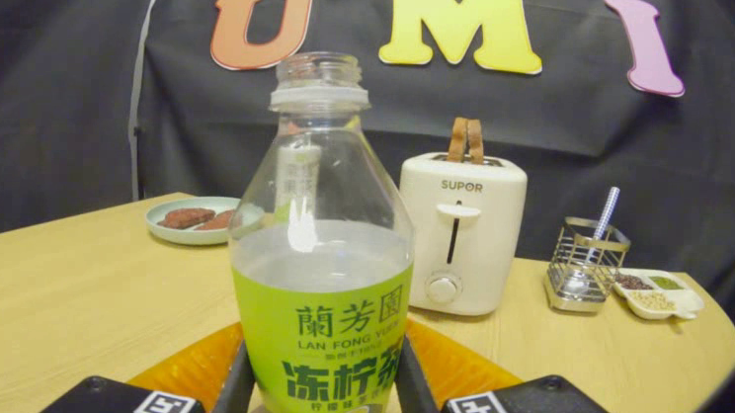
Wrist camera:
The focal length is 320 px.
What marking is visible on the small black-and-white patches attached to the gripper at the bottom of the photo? The patches bear blocky black-and-white square patterns resembling printed fiducial markers.
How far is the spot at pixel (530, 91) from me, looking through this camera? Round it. 0.49 meters.
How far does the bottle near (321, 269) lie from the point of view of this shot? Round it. 0.09 meters.
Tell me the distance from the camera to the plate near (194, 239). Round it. 0.43 meters.
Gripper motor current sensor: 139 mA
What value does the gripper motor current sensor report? 139 mA
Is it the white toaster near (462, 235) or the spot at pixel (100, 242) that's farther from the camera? The spot at pixel (100, 242).
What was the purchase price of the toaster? The photo cannot show that.
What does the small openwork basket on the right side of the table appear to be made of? The basket appears to be made of metal wire.
